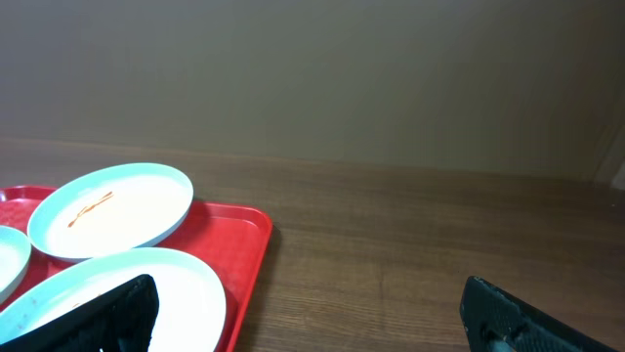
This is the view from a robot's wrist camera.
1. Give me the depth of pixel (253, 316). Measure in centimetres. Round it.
about 30 cm
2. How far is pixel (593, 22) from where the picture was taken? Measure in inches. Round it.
about 18 in
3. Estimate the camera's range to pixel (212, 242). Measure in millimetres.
about 386 mm
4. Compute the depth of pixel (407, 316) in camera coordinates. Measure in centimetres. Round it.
about 31 cm
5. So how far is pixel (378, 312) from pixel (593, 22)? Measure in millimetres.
about 529 mm
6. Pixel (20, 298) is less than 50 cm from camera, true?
yes
